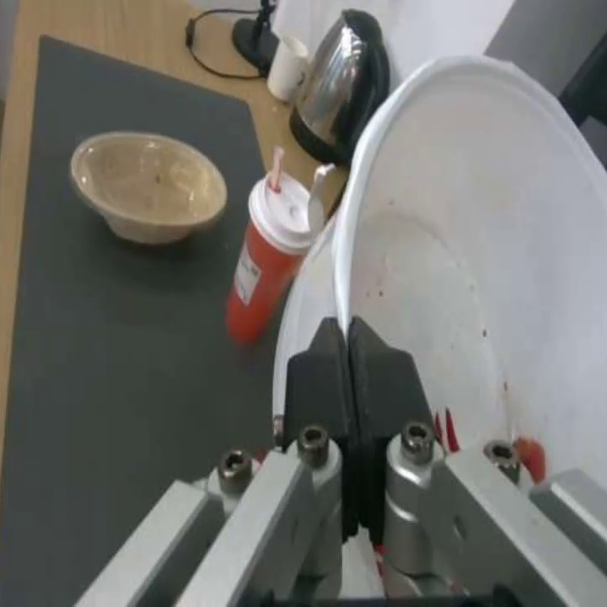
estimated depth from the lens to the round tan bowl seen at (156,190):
64.2 cm
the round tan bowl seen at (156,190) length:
20.8 cm
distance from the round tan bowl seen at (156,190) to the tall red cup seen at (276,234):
27.8 cm
